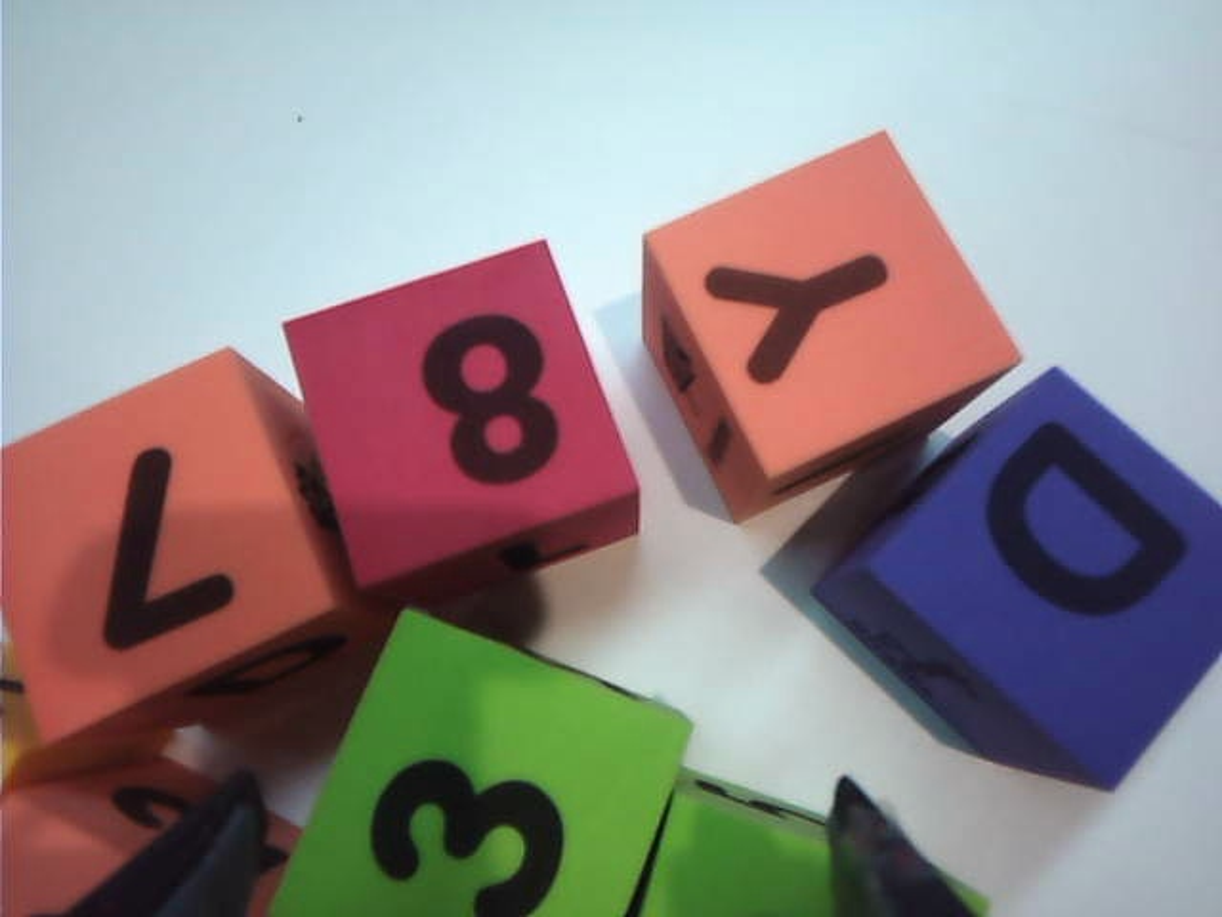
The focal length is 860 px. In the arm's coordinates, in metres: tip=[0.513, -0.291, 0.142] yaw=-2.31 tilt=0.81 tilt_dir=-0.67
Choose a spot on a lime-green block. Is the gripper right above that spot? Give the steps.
Lime-green block: pixel (499, 784)
Spot straight below the gripper: (583, 786)
Offset right in the image ≈ -0.013 m
Offset up in the image ≈ 0.000 m
Image right, in the arm's axes = (cos(yaw), sin(yaw)) = (cos(-2.31), sin(-2.31)) = (-0.674, -0.739)
Image up, in the arm's axes = (-sin(yaw), cos(yaw)) = (0.739, -0.674)
Move = offset right × image right + offset up × image up = -0.013 × (-0.674, -0.739) + 0.000 × (0.739, -0.674) = (0.009, 0.010) m
New position = tip + move = (0.513, -0.291) + (0.009, 0.010) = (0.522, -0.281) m
Length of the move = √(0.009² + 0.010²) = 0.013 m
Lined up (within 0.02 m)? 0.013 < 0.02, so yes
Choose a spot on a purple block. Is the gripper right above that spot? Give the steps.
Purple block: pixel (1037, 587)
Spot straight below the gripper: (583, 786)
Offset right in the image ≈ 0.072 m
Offset up in the image ≈ 0.032 m
Image right, in the arm's axes = (cos(yaw), sin(yaw)) = (cos(-2.31), sin(-2.31)) = (-0.674, -0.739)
Image up, in the arm's axes = (-sin(yaw), cos(yaw)) = (0.739, -0.674)
Move = offset right × image right + offset up × image up = 0.072 × (-0.674, -0.739) + 0.032 × (0.739, -0.674) = (-0.025, -0.075) m
New position = tip + move = (0.513, -0.291) + (-0.025, -0.075) = (0.488, -0.366) m
Length of the move = √((-0.025)² + (-0.075)²) = 0.079 m
Lined up (within 0.02 m)? 0.079 ≥ 0.02, so no
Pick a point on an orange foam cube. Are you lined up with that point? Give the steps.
Orange foam cube: pixel (73, 830)
Spot straight below the gripper: (583, 786)
Offset right in the image ≈ -0.078 m
Offset up in the image ≈ -0.009 m
Image right, in the arm's axes = (cos(yaw), sin(yaw)) = (cos(-2.31), sin(-2.31)) = (-0.674, -0.739)
Image up, in the arm's axes = (-sin(yaw), cos(yaw)) = (0.739, -0.674)
Move = offset right × image right + offset up × image up = -0.078 × (-0.674, -0.739) + (-0.009) × (0.739, -0.674) = (0.046, 0.064) m
New position = tip + move = (0.513, -0.291) + (0.046, 0.064) = (0.559, -0.227) m
Length of the move = √(0.046² + 0.064²) = 0.079 m
Lined up (within 0.02 m)? 0.079 ≥ 0.02, so no
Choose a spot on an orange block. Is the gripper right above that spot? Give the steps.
Orange block: pixel (821, 325)
Spot straight below the gripper: (583, 786)
Offset right in the image ≈ 0.040 m
Offset up in the image ≈ 0.077 m
Image right, in the arm's axes = (cos(yaw), sin(yaw)) = (cos(-2.31), sin(-2.31)) = (-0.674, -0.739)
Image up, in the arm's axes = (-sin(yaw), cos(yaw)) = (0.739, -0.674)
Move = offset right × image right + offset up × image up = 0.040 × (-0.674, -0.739) + 0.077 × (0.739, -0.674) = (0.030, -0.081) m
New position = tip + move = (0.513, -0.291) + (0.030, -0.081) = (0.543, -0.372) m
Length of the move = √(0.030² + (-0.081)²) = 0.086 m
Lined up (within 0.02 m)? 0.086 ≥ 0.02, so no
